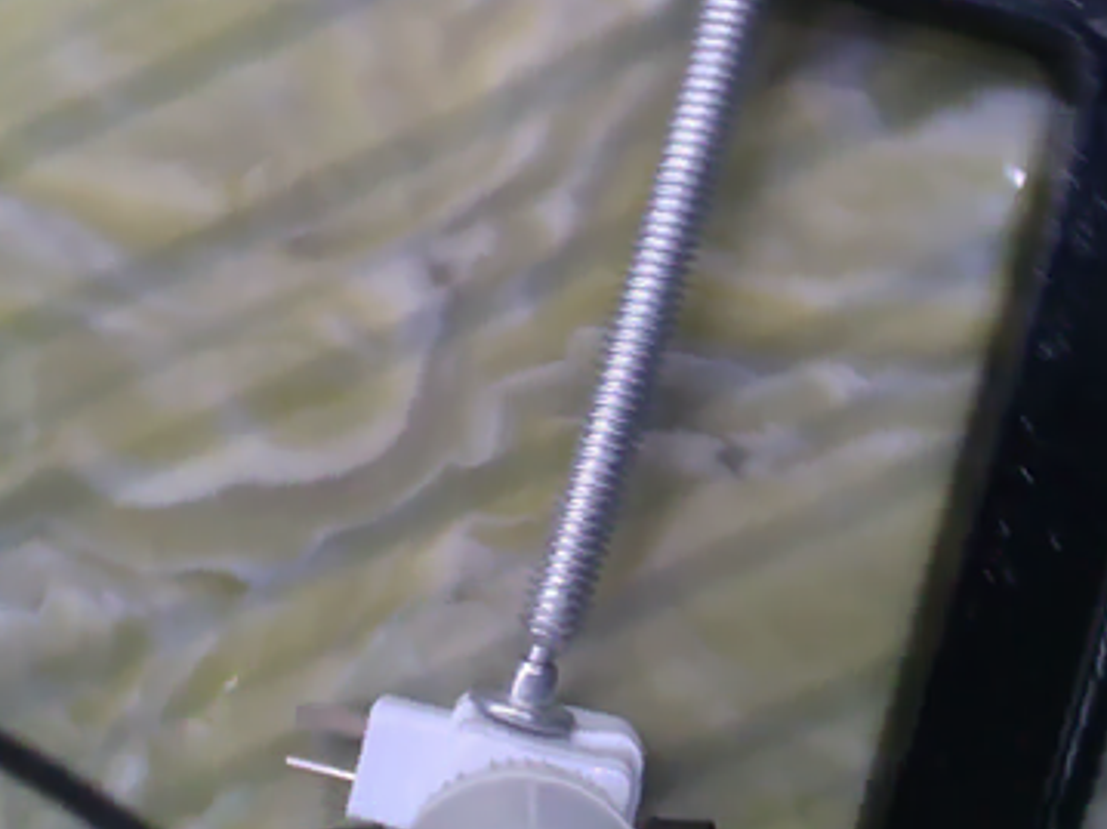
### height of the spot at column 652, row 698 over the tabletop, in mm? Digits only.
0

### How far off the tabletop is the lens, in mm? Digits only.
322

